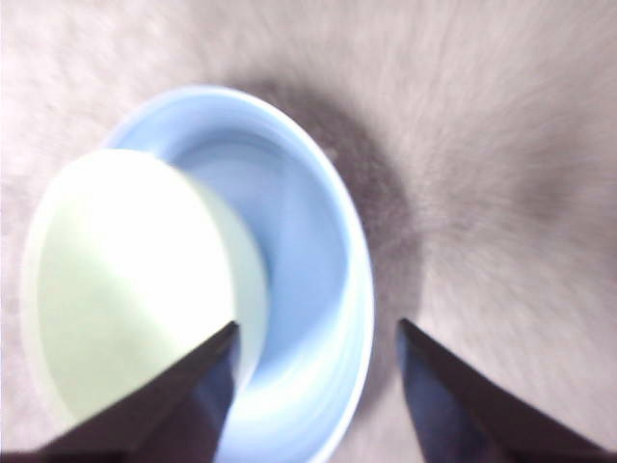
(1) distance from camera to point <219, 114>? Use inches.
Solution: 8.5 inches.
(2) distance from camera to point <332, 367>? Use inches.
Solution: 7.6 inches.
(3) distance from camera to the bowl near <126, 290>? Use inches.
Solution: 9.4 inches.
(4) distance from camera to point <20, 132>? Use inches.
Solution: 13.4 inches.
